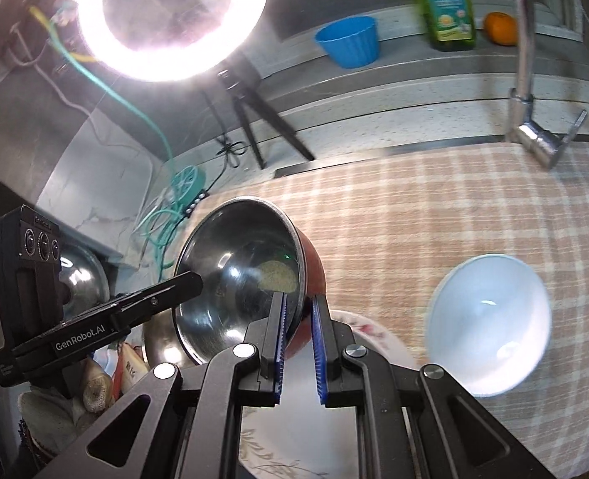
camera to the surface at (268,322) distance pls 9.5cm
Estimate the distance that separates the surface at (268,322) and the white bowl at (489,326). 20.6cm
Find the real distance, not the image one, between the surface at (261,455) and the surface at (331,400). 21.4cm
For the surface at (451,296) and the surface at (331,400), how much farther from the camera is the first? 10.7cm
